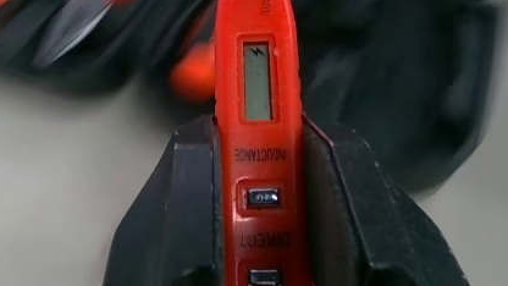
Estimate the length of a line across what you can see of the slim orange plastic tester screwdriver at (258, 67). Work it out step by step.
True span ≈ 1.5 cm
Edge pixels: (216, 69), (297, 66)
Apparent span = sqrt((297 - 216)^2 + (69 - 66)^2) = 81 px
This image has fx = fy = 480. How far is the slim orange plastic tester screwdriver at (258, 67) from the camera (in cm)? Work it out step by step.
Depth = focal length * true span / apparent span = 480 * 1.5 / 81 = 8.9 cm
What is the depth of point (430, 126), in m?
0.19
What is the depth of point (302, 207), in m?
0.08
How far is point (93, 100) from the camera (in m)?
0.22
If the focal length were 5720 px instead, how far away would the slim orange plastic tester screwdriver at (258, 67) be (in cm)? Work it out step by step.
Depth = focal length * true span / apparent span = 5720 * 1.5 / 81 = 105.9 cm
